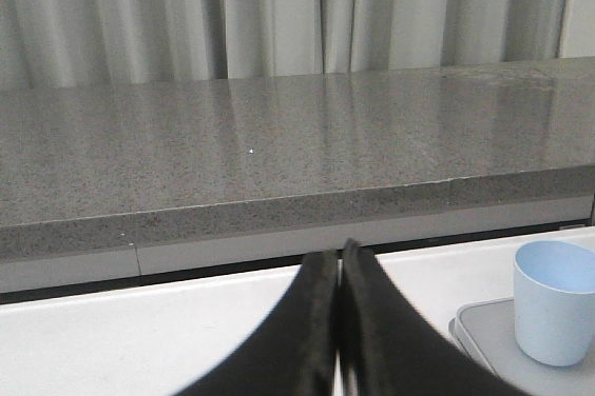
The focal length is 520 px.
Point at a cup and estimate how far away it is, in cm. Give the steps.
Position in the image: (561, 315)
Edges: (533, 357), (572, 245)
Size in pixels = √((572 - 533)² + (357 - 245)²) = 119 px
Actual size ≈ 10.0 cm
Depth = focal length · actual size / size in pixels = 520 · 10.0 / 119 = 43.7 cm
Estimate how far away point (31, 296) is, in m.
0.59
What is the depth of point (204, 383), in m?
0.07
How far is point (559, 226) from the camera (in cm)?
71.7
